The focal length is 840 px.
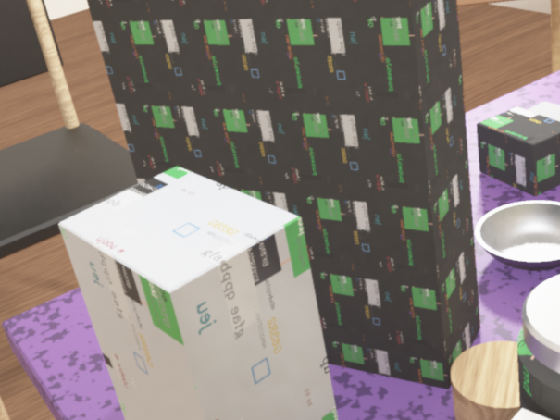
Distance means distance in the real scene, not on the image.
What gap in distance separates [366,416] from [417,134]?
0.554 feet

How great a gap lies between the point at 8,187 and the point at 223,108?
118.0 centimetres

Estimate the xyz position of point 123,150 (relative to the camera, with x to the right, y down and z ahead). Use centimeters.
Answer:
(-29.9, -11.4, 160.5)

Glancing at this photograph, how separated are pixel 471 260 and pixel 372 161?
0.107m

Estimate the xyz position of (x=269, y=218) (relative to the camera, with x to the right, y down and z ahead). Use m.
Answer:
(-0.004, 0.004, 0.337)

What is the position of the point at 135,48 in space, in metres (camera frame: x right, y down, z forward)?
(-0.081, -0.090, 0.469)

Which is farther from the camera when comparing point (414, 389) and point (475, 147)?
point (475, 147)

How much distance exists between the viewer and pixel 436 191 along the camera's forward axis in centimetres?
42.9

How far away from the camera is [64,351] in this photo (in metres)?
0.582

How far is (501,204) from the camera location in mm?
655

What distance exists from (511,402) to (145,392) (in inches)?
7.32

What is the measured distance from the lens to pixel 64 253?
89.22 inches

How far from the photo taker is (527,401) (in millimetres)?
374

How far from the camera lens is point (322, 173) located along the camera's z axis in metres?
0.448

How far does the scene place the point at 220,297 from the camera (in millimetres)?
319

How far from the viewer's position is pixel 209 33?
438 mm

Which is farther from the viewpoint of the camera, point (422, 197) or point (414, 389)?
point (414, 389)

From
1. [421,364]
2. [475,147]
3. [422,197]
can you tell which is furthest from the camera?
[475,147]

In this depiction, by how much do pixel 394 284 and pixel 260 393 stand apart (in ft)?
0.457

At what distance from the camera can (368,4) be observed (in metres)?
0.386

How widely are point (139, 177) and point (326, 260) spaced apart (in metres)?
0.131

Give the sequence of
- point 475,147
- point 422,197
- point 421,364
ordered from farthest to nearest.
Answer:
point 475,147
point 421,364
point 422,197
